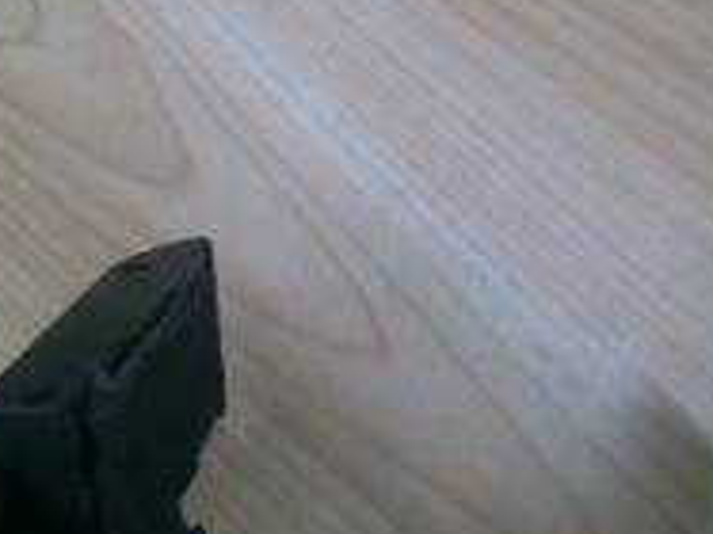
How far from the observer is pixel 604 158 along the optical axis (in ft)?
0.451

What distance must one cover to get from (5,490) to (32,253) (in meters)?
0.070

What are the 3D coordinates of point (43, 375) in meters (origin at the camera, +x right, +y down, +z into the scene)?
(-0.024, 0.008, 0.068)

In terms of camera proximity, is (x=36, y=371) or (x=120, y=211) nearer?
(x=36, y=371)

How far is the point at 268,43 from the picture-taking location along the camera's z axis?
14.3 centimetres

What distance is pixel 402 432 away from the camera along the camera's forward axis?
0.121 meters

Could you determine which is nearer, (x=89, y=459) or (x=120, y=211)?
(x=89, y=459)

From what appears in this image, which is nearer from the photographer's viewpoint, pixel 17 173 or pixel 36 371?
pixel 36 371

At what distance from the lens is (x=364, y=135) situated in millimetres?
136

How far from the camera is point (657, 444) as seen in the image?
0.120 meters

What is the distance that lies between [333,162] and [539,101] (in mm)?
38

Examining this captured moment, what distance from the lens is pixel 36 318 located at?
12.6cm

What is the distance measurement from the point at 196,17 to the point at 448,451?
8.4 cm

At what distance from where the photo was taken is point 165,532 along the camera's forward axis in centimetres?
7.8

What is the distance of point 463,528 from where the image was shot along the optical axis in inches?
4.58

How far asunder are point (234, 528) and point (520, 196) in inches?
2.62

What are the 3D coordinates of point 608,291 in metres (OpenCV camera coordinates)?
(0.040, 0.004, 0.129)

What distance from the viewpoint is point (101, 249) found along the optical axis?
130mm

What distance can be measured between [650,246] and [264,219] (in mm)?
62

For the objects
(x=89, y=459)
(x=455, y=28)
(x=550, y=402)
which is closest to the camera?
(x=89, y=459)

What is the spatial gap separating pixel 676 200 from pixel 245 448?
0.262 ft

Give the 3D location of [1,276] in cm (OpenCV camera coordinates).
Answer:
(-5.2, 0.1, 12.8)

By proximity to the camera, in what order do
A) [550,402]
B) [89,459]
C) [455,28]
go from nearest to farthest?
[89,459]
[550,402]
[455,28]
